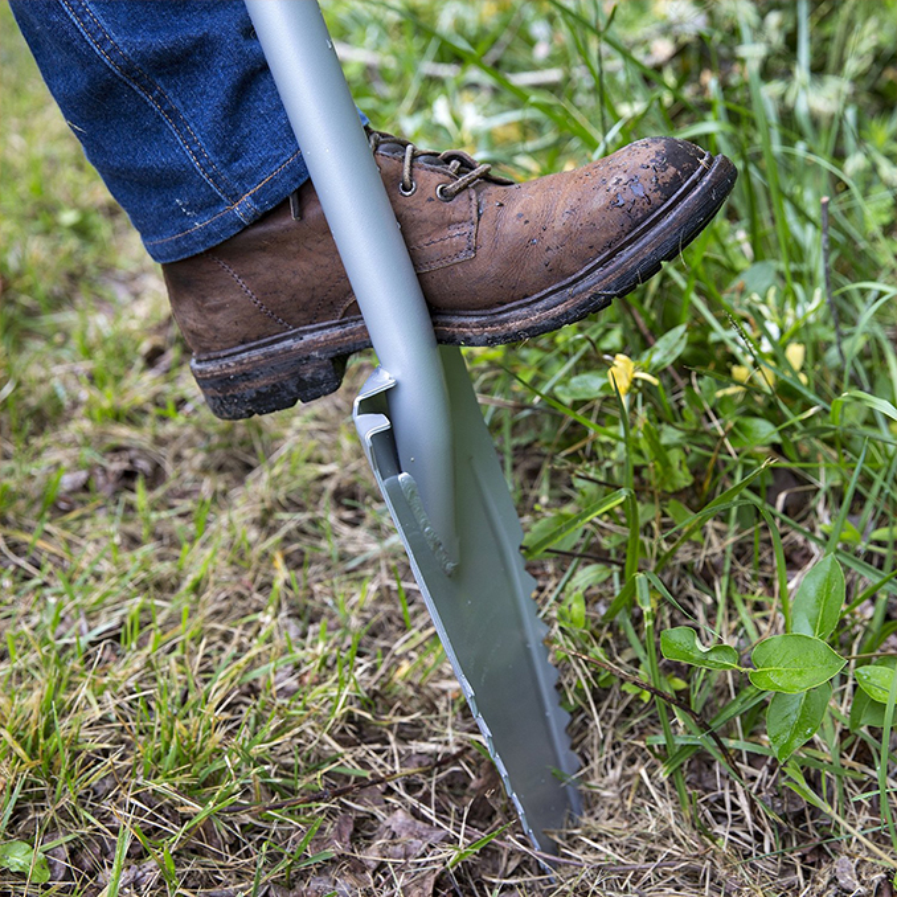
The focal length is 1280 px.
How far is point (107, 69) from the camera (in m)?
0.620
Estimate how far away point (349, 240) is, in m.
0.628
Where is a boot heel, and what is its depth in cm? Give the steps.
Location: (265, 383)
Opposite edges: (201, 389), (341, 376)
Size in the image = sqrt((341 - 201)^2 + (389 - 376)^2) = 141 px
True size: about 7.7 cm
Depth = focal length * true size / size in the image = 1280 * 7.7 / 141 = 69.9 cm
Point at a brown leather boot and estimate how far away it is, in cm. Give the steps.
Location: (457, 256)
Opposite edges: (183, 331), (734, 180)
Size in the image = sqrt((734 - 183)^2 + (331 - 180)^2) = 571 px
True size: about 29.4 cm
Depth = focal length * true size / size in the image = 1280 * 29.4 / 571 = 65.9 cm
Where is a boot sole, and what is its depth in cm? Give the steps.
Location: (520, 320)
Opposite edges: (207, 400), (734, 181)
Size in the image = sqrt((734 - 207)^2 + (400 - 181)^2) = 571 px
True size: about 29.3 cm
Depth = focal length * true size / size in the image = 1280 * 29.3 / 571 = 65.7 cm
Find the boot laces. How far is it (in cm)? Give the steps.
Location: (446, 159)
Opposite edges: (371, 147), (511, 183)
Size in the image = sqrt((511 - 371)^2 + (183 - 147)^2) = 145 px
True size: about 7.5 cm
Depth = focal length * true size / size in the image = 1280 * 7.5 / 145 = 66.2 cm
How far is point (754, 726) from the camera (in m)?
0.701
